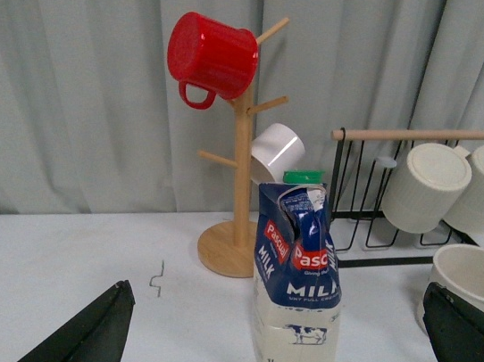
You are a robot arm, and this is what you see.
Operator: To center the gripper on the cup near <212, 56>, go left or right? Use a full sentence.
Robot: In this image, the cup near <212, 56> sits on the gripper's left.
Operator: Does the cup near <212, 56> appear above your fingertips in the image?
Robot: Yes.
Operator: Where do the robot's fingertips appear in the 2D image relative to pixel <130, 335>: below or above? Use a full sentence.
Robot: The robot's fingertips appear above pixel <130, 335> in the 2D image.
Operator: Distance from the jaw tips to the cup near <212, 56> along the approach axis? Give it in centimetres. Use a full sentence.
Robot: Moving straight along its axis, the tool tip reaches the level of the cup near <212, 56> after 28.5 centimetres.
